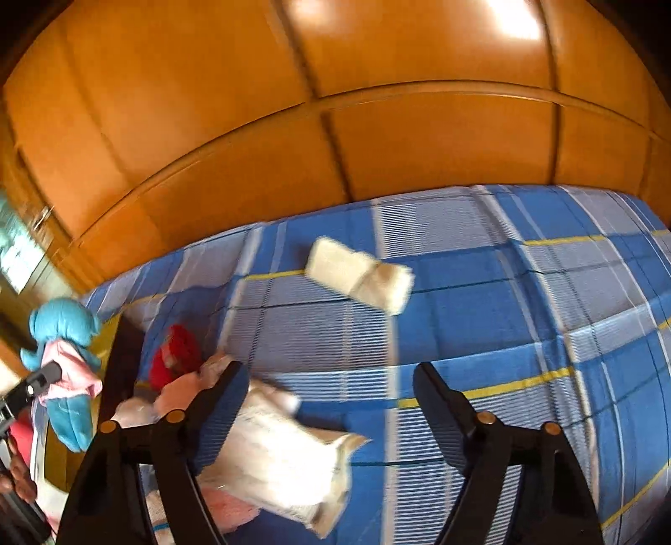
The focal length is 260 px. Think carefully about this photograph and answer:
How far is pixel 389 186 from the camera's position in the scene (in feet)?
1.219

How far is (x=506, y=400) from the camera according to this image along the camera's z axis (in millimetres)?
152

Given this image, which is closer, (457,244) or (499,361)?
(499,361)

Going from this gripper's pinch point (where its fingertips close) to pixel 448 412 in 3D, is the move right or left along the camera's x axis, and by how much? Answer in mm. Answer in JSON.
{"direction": "right", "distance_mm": 39}

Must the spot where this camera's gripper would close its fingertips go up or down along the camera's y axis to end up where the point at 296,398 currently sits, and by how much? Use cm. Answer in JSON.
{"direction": "down", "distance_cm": 4.8}

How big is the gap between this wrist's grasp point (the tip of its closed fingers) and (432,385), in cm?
5.6

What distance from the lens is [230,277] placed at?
1.097 feet

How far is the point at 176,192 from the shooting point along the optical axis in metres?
0.384

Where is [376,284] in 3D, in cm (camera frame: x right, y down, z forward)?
(4.2, -0.7, 23.1)

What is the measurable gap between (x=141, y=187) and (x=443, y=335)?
0.546 m

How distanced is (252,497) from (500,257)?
1.034ft

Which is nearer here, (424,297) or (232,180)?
(424,297)

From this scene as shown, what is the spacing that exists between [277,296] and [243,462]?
0.186 meters

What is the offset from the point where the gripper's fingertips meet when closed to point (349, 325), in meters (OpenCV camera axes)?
(0.017, -0.006, 0.109)

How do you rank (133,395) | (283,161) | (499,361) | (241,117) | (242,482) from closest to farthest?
(242,482)
(499,361)
(133,395)
(241,117)
(283,161)

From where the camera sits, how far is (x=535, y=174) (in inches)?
11.86

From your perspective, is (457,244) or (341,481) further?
(457,244)

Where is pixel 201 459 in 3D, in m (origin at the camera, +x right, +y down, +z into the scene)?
(-0.040, 0.052, 0.061)

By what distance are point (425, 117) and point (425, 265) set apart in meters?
0.217

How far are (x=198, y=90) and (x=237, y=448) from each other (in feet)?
1.406

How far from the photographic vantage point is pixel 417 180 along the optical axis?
0.356 metres

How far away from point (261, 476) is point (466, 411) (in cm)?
13.0

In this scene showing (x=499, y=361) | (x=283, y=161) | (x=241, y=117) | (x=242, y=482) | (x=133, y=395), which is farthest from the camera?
(x=283, y=161)

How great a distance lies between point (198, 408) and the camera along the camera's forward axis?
0.075 metres

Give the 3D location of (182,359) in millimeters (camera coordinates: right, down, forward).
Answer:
(-155, 70, 233)

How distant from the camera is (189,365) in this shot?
9.27 inches

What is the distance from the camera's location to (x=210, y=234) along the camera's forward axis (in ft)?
1.501
